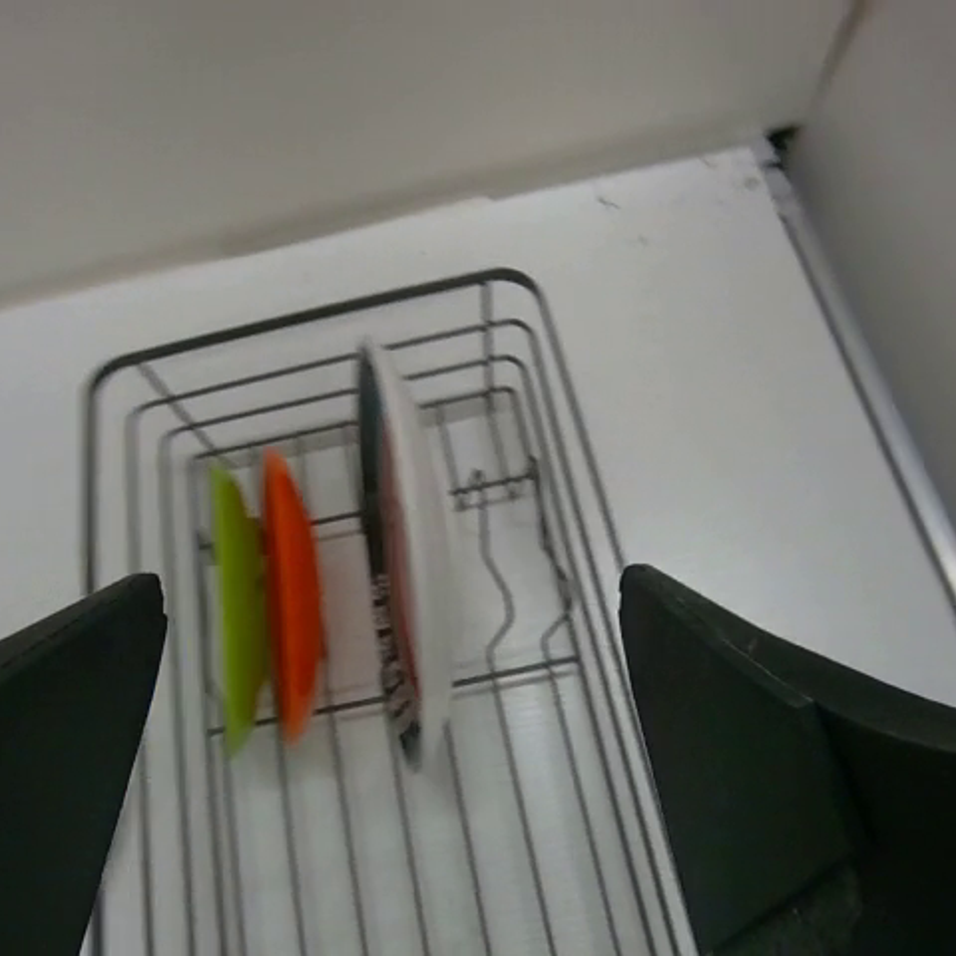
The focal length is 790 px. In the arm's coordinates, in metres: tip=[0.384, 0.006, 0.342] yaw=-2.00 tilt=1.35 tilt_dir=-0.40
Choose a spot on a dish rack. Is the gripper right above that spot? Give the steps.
Dish rack: pixel (514, 847)
Spot straight below the gripper: (508, 777)
Offset right in the picture ~ 0.001 m
Offset up in the picture ~ -0.035 m
Picture right, in the arm's axes = (cos(yaw), sin(yaw)) = (cos(-2.00), sin(-2.00)) = (-0.416, -0.909)
Picture up, in the arm's axes = (-sin(yaw), cos(yaw)) = (0.909, -0.416)
Move = offset right * picture right + offset up * picture up = 0.001 * (-0.416, -0.909) + (-0.035) * (0.909, -0.416) = (-0.032, 0.014) m
New position = tip + move = (0.384, 0.006) + (-0.032, 0.014) = (0.352, 0.020) m
Length of the move = sqrt((-0.032)**2 + 0.014**2) = 0.035 m
Lined up (within 0.02 m)? 0.035 >= 0.02, so no
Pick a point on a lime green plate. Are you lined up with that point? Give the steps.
Lime green plate: pixel (239, 558)
Spot straight below the gripper: (508, 777)
Offset right in the picture ~ -0.105 m
Offset up in the picture ~ 0.081 m
Picture right, in the arm's axes = (cos(yaw), sin(yaw)) = (cos(-2.00), sin(-2.00)) = (-0.416, -0.909)
Picture up, in the arm's axes = (-sin(yaw), cos(yaw)) = (0.909, -0.416)
Move = offset right * picture right + offset up * picture up = -0.105 * (-0.416, -0.909) + 0.081 * (0.909, -0.416) = (0.117, 0.062) m
New position = tip + move = (0.384, 0.006) + (0.117, 0.062) = (0.501, 0.068) m
Length of the move = sqrt(0.117**2 + 0.062**2) = 0.132 m
Lined up (within 0.02 m)? 0.132 >= 0.02, so no
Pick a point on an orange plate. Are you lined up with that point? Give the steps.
Orange plate: pixel (291, 592)
Spot straight below the gripper: (508, 777)
Offset right in the picture ~ -0.077 m
Offset up in the picture ~ 0.059 m
Picture right, in the arm's axes = (cos(yaw), sin(yaw)) = (cos(-2.00), sin(-2.00)) = (-0.416, -0.909)
Picture up, in the arm's axes = (-sin(yaw), cos(yaw)) = (0.909, -0.416)
Move = offset right * picture right + offset up * picture up = -0.077 * (-0.416, -0.909) + 0.059 * (0.909, -0.416) = (0.086, 0.045) m
New position = tip + move = (0.384, 0.006) + (0.086, 0.045) = (0.470, 0.051) m
Length of the move = sqrt(0.086**2 + 0.045**2) = 0.097 m
Lined up (within 0.02 m)? 0.097 >= 0.02, so no
